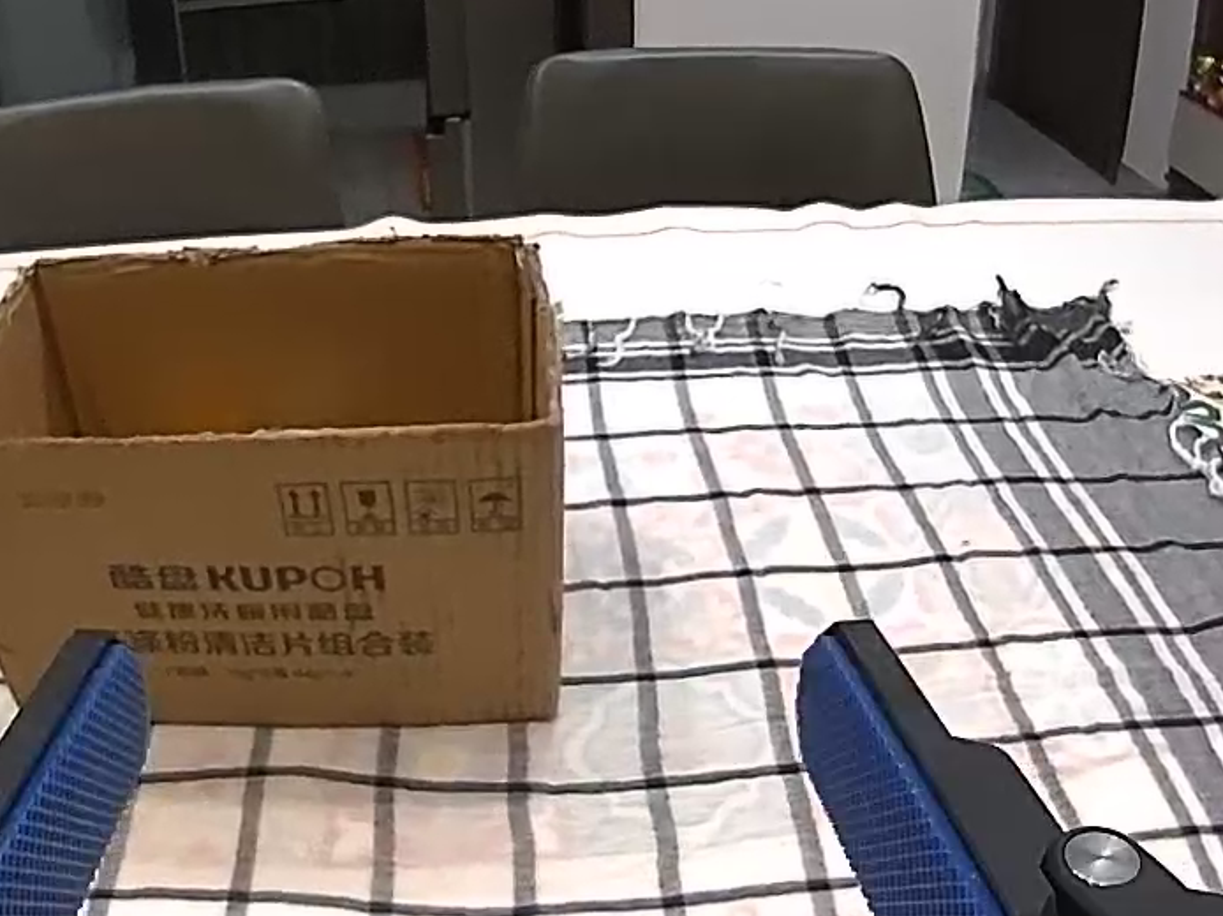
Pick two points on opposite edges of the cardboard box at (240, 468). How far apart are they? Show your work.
Physical size ≈ 20.2 cm
Edge pixels: (236, 252), (246, 723)
Size in the image = √((246 - 236)² + (723 - 252)²) = 471 px
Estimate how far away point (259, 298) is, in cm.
47.9
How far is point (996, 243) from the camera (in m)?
0.80
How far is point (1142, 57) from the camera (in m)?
2.62
